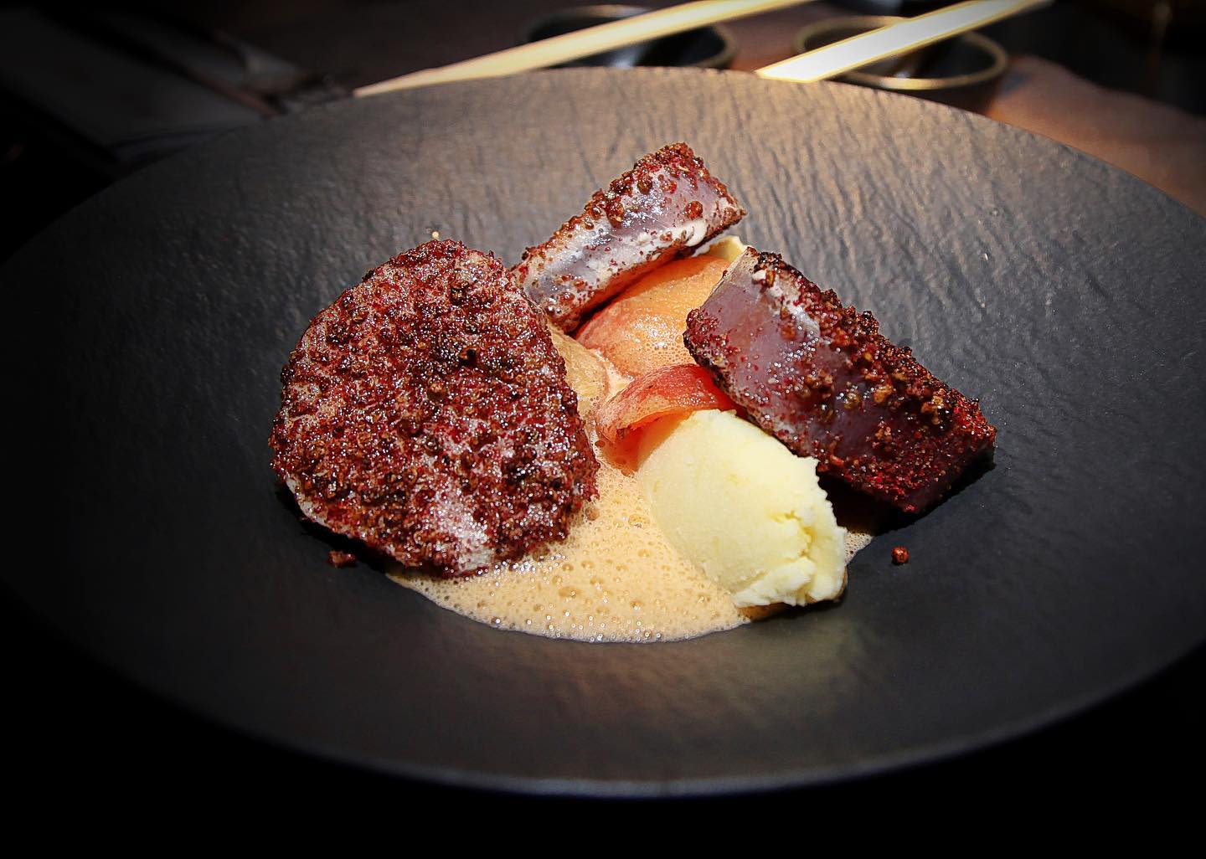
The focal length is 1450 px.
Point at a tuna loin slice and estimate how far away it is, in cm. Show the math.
Location: (835, 383)
Endpoints: (712, 295), (958, 473)
Size in pixels = √((958 - 712)² + (473 - 295)²) = 304 px
Real size ≈ 6.3 cm
Distance from the camera = focal length · real size / size in pixels = 1450 · 6.3 / 304 = 30.0 cm
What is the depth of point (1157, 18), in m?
0.62
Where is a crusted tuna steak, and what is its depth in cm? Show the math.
Location: (435, 415)
Endpoints: (353, 287), (521, 552)
Size in pixels = √((521 - 353)² + (552 - 287)²) = 314 px
Real size ≈ 6.7 cm
Distance from the camera = focal length · real size / size in pixels = 1450 · 6.7 / 314 = 30.9 cm
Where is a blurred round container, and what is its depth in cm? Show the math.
Location: (923, 66)
Endpoints: (797, 35), (1000, 81)
Size in pixels = √((1000 - 797)² + (81 - 35)²) = 208 px
Real size ≈ 6.7 cm
Distance from the camera = focal length · real size / size in pixels = 1450 · 6.7 / 208 = 46.7 cm
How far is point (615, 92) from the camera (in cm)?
40.9
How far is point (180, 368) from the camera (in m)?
0.32
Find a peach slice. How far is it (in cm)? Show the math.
Location: (652, 316)
Endpoints: (605, 356), (723, 259)
Size in pixels = √((723 - 605)² + (356 - 259)²) = 153 px
Real size ≈ 3.7 cm
Distance from the camera = focal length · real size / size in pixels = 1450 · 3.7 / 153 = 35.1 cm
